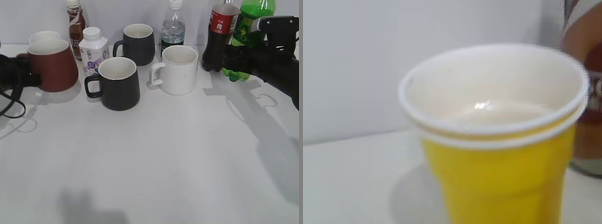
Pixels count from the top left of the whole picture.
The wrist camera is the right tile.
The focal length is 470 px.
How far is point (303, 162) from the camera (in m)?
0.284
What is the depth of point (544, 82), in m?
0.202
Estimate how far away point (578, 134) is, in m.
0.249
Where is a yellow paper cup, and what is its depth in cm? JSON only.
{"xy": [497, 150], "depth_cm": 15.6}
